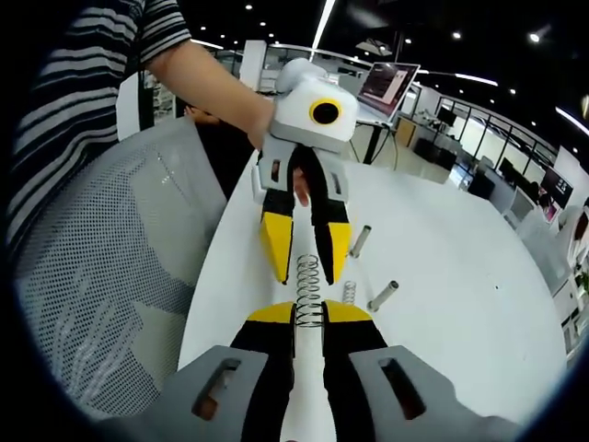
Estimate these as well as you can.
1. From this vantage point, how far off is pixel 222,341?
16.2 cm from the camera.
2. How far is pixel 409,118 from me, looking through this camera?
It's 407.5 cm away.
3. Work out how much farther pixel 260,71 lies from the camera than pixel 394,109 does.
345.0 cm more distance.
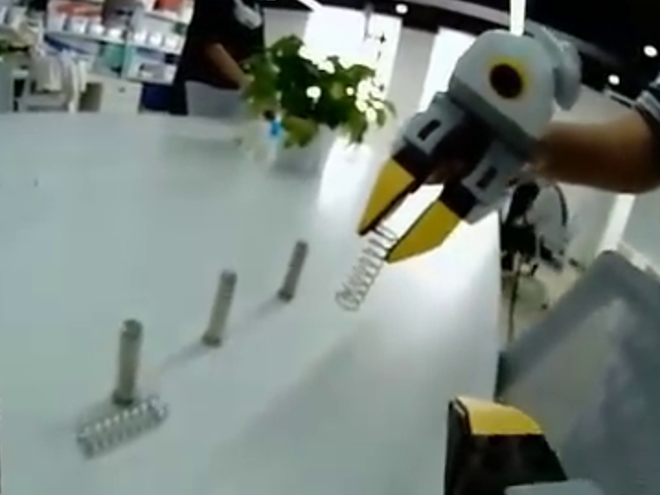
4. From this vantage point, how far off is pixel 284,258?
45.4 cm from the camera.
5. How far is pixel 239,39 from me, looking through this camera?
It's 135.6 cm away.
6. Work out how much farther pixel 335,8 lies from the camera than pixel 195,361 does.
454.3 cm more distance.
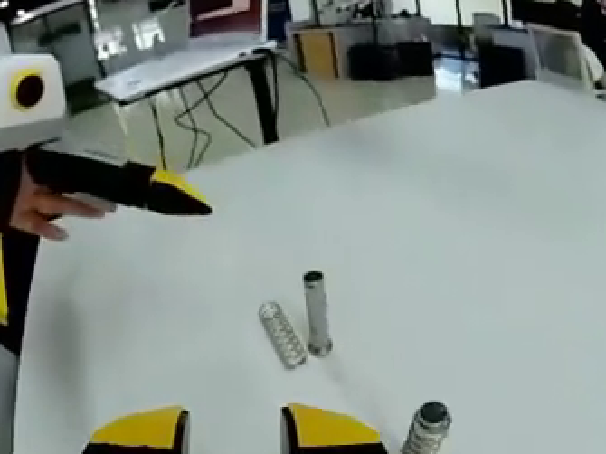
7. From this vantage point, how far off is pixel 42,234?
26.3 cm from the camera.
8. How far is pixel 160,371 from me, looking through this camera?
It's 22.7 cm away.
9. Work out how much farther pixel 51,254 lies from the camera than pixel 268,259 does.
5.2 cm more distance.
